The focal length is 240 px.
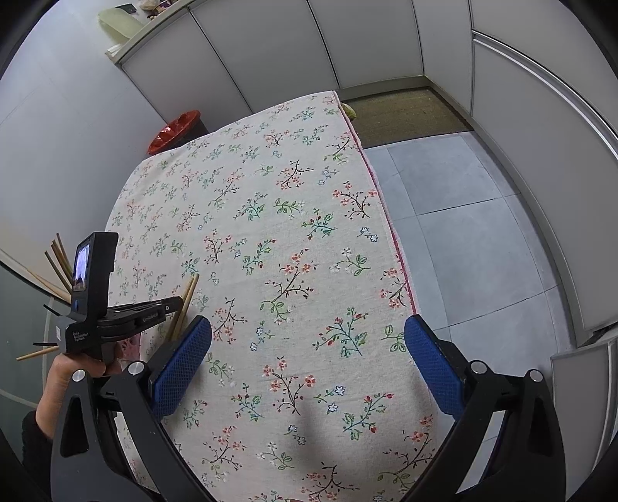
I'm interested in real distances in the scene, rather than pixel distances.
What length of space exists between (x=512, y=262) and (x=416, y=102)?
75.5cm

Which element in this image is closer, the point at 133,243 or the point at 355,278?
the point at 355,278

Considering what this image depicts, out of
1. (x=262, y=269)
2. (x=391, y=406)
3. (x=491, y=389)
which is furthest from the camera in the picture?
(x=262, y=269)

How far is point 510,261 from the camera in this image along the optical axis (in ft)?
1.433

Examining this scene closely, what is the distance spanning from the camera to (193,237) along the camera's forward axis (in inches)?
13.61

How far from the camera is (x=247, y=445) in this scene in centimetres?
17.9

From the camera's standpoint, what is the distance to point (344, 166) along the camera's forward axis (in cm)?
30.2

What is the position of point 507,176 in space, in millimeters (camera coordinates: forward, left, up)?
(524, -622, 238)

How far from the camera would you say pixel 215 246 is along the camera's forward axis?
1.043ft

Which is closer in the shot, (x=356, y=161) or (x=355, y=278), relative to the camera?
(x=355, y=278)

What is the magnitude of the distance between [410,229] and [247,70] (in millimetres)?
861

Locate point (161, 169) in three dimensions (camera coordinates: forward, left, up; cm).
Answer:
(49.6, 37.7, 21.2)

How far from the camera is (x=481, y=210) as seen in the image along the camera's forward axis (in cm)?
51.9

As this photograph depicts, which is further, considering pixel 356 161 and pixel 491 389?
pixel 356 161

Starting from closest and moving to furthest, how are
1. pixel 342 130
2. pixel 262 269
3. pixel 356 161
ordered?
pixel 262 269 → pixel 356 161 → pixel 342 130

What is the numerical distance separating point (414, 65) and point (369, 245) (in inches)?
39.85

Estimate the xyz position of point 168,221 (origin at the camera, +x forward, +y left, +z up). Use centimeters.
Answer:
(39.3, 26.6, 5.9)

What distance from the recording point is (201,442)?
0.192m

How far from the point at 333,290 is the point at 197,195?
0.310 m

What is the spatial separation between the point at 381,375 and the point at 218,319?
0.192 meters

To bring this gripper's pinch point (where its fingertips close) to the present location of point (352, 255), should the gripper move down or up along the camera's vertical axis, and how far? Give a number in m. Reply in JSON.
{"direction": "up", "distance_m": 0.033}

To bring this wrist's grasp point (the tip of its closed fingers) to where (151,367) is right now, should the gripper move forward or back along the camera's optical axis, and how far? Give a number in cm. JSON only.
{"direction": "back", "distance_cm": 6.1}

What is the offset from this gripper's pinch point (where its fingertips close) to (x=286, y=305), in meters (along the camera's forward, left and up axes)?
(0.112, 0.024, -0.018)

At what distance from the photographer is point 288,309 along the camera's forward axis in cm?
23.9

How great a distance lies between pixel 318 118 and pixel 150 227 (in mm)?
393

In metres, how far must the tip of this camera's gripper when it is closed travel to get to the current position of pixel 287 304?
0.116

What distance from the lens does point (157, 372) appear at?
6.6 centimetres
